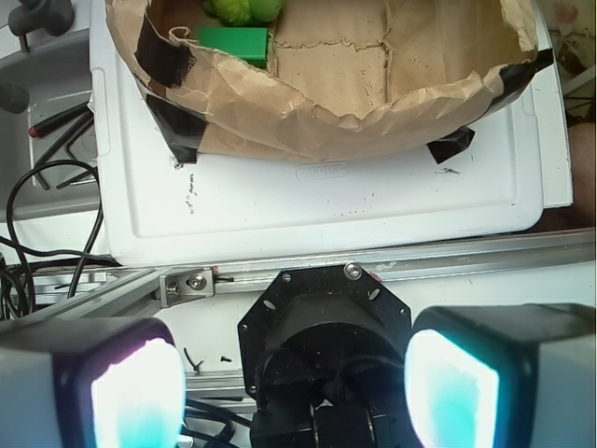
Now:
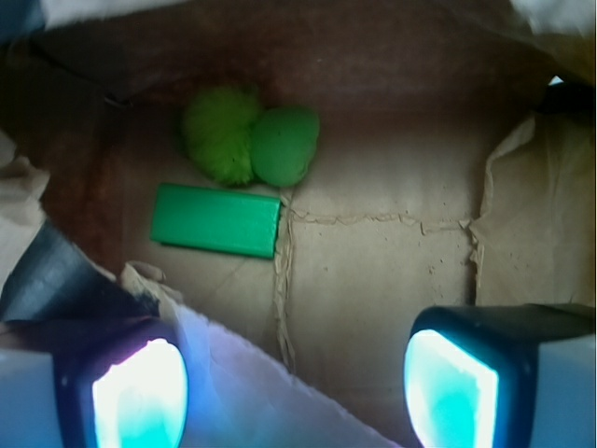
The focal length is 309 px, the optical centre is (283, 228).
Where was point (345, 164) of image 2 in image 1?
[306, 13]
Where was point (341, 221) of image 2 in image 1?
[306, 47]
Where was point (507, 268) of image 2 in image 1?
[412, 67]
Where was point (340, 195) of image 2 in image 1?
[304, 31]
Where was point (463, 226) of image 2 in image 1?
[380, 42]
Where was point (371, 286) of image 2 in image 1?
[326, 83]
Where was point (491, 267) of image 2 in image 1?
[400, 66]
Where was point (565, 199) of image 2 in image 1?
[447, 21]
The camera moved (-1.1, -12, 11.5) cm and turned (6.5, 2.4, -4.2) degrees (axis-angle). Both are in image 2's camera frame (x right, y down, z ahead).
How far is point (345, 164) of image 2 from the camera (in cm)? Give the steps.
Match in image 1: (306, 13)
Lens distortion: too large to triangulate
Depth ≈ 16.0 cm
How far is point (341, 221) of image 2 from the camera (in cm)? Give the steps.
Match in image 1: (306, 47)
Lens distortion: small
Corrected for the turn = (306, 47) rotated by (-6.5, -2.4, 4.2) degrees = (303, 93)
Parallax in y = 93 - 221 = -128 px
Pixels from centre = 93 - 228 = -135 px
Depth = (focal length × move down - pixels from centre × move ahead) / parallax = (309 × (-12) - (-135) × 11.5) / (-128) = (-3708 - (-1552.5)) / (-128) = -2155.5 / (-128) = 16.8 cm
